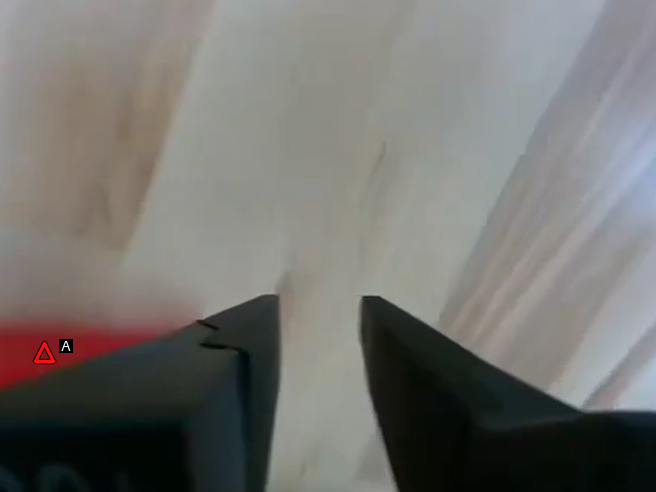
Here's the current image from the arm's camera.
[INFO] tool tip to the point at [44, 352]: 8.7 cm.
